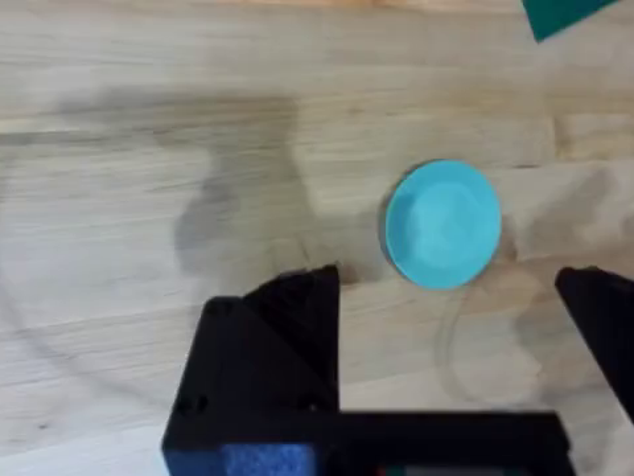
### Checking: how far is the spot at column 506, row 234 from my camera right now? Roughly is fine. Write numbers in words.
forty-five centimetres

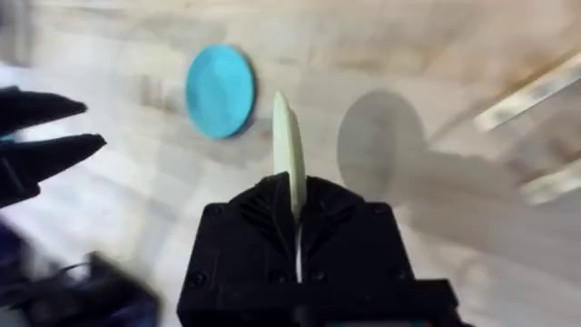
### Checking: how far is the spot at column 168, row 125 from my camera right now? Roughly is fine. Write numbers in words.
forty-nine centimetres

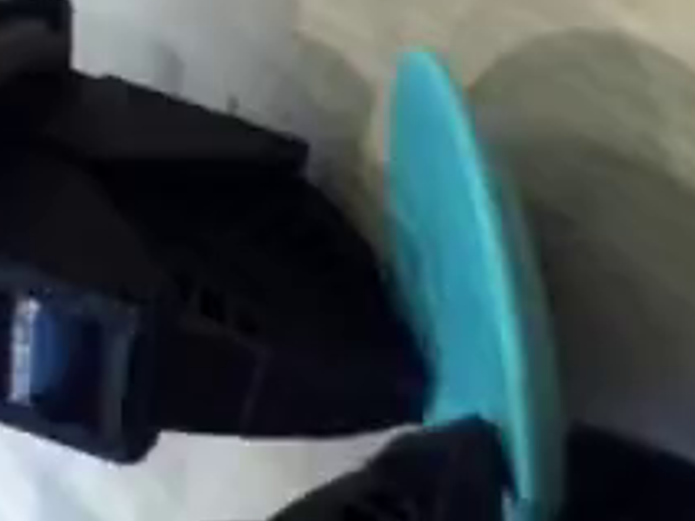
### Checking: how far is the spot at column 529, row 368 from my camera right now? Roughly is fine. Write numbers in words.
seventeen centimetres

